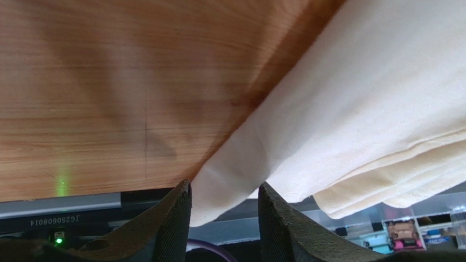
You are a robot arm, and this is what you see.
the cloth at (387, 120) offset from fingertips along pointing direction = 1.7 centimeters.
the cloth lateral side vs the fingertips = Right.
